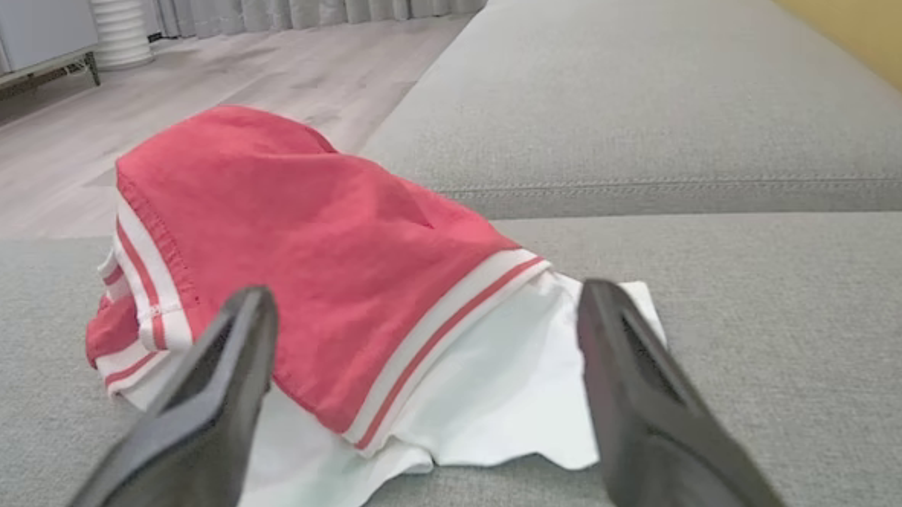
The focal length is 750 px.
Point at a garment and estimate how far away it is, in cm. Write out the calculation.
Position in the image: (425, 364)
Edge pixels: (286, 119), (371, 493)
Apparent size = sqrt((371 - 286)^2 + (493 - 119)^2) = 384 px
Actual size: about 15.4 cm
Distance from the camera = focal length * actual size / apparent size = 750 * 15.4 / 384 = 30.1 cm
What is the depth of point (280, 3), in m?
3.791
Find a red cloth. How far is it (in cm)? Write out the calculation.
Position in the image: (249, 206)
Edge pixels: (116, 233), (473, 320)
Apparent size = sqrt((473 - 116)^2 + (320 - 233)^2) = 367 px
Actual size: about 13.8 cm
Distance from the camera = focal length * actual size / apparent size = 750 * 13.8 / 367 = 28.2 cm
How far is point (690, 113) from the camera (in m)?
0.683
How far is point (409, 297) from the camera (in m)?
0.283
